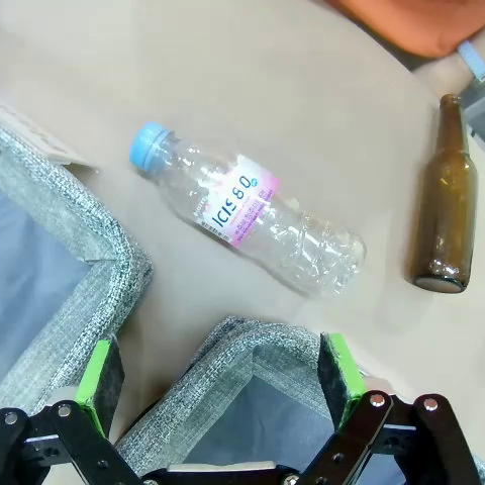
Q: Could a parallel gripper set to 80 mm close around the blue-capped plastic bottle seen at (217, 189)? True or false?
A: true
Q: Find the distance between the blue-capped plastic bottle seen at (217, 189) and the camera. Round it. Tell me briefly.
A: The z-distance from the camera to the blue-capped plastic bottle seen at (217, 189) is 9 in.
